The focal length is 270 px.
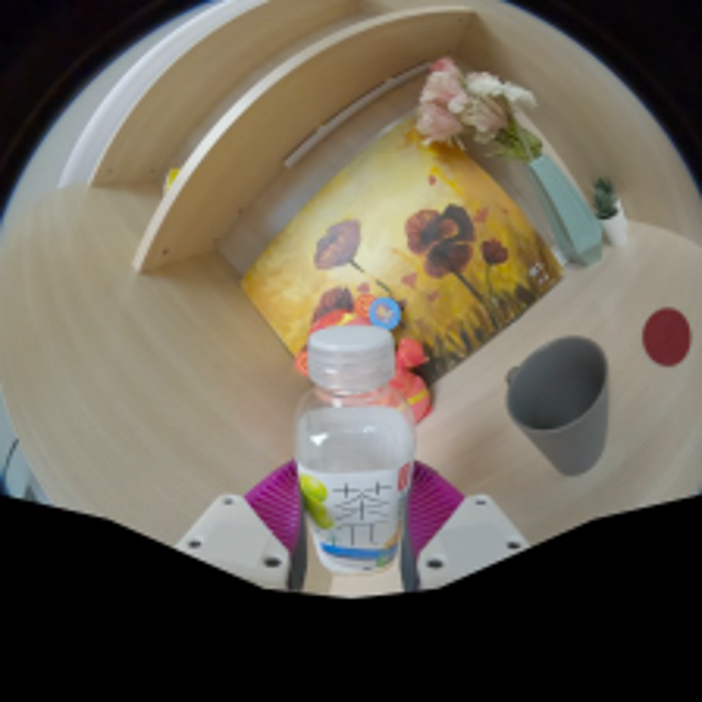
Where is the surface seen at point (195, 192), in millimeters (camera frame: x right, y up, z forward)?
(-227, 228, 299)

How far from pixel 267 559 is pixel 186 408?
0.284 meters

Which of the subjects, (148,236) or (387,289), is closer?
(148,236)

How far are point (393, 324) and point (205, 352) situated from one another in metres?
0.291

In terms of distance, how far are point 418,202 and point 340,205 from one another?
0.448 feet

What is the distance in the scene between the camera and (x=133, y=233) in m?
0.342

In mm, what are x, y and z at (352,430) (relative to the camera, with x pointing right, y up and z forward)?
(0, -31, 101)

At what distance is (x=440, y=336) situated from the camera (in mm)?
447

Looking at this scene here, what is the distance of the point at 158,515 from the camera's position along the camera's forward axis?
17.4cm

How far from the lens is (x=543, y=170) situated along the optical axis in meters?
0.263

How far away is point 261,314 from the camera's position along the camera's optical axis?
0.536 m

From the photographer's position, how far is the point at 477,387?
379 millimetres

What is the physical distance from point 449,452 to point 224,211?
0.546 m

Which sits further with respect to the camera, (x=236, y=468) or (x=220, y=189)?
(x=220, y=189)

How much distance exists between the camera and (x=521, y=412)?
0.182 m

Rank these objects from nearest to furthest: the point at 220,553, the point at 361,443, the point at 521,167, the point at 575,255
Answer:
1. the point at 220,553
2. the point at 361,443
3. the point at 575,255
4. the point at 521,167

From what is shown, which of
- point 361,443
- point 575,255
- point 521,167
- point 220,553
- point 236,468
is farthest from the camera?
point 521,167

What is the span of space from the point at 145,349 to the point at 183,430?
0.118 metres

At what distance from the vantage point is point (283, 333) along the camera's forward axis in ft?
1.744

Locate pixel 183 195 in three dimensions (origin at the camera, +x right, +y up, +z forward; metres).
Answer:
(-0.234, 0.214, 0.279)

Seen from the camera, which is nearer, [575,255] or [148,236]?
[148,236]

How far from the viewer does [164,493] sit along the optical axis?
7.77 inches

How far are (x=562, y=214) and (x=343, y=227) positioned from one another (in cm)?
37.9
